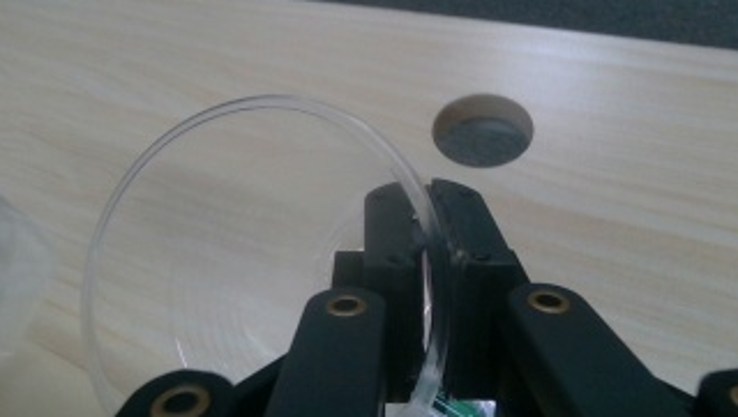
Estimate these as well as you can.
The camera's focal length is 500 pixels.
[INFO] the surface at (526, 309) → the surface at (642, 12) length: 139 centimetres
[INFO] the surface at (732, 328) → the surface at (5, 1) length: 53 centimetres
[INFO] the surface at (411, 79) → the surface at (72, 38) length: 26 centimetres
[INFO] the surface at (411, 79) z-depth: 28 centimetres
